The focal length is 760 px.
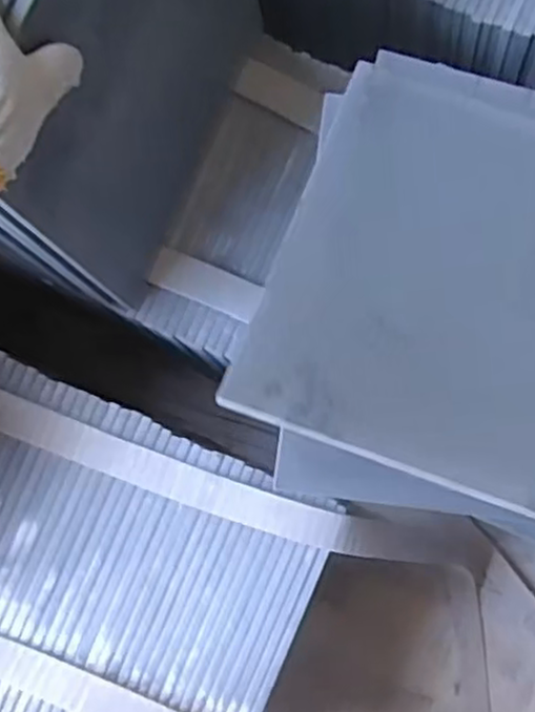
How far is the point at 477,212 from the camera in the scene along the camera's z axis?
54.4cm

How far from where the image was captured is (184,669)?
0.69 meters

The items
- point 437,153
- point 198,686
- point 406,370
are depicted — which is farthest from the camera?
point 198,686

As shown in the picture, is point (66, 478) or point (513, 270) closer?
point (513, 270)

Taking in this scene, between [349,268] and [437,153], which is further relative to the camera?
[437,153]

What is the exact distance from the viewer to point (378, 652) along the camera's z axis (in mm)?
977

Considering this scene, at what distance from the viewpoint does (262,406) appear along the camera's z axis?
18.34 inches

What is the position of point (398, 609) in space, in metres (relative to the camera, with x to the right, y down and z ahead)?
(0.175, 0.339, 0.976)

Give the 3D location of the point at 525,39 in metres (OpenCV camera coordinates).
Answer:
(0.263, -0.320, 0.794)

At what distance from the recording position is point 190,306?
0.73m

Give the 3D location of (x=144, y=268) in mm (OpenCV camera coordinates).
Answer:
(-114, -80, 718)

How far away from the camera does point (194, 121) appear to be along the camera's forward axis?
723mm

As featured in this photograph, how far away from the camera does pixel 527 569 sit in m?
0.98

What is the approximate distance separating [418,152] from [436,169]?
0.02 m

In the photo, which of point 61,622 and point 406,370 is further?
point 61,622

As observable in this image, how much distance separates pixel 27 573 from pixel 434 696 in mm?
590

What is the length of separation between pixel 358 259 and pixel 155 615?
0.40 metres

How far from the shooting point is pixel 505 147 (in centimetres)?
57.8

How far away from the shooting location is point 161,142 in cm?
67.8

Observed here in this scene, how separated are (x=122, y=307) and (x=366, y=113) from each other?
0.941 ft

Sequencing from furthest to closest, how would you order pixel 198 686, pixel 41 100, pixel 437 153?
pixel 198 686 > pixel 437 153 > pixel 41 100

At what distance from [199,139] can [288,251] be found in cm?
27.8

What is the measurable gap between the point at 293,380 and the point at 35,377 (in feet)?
1.11
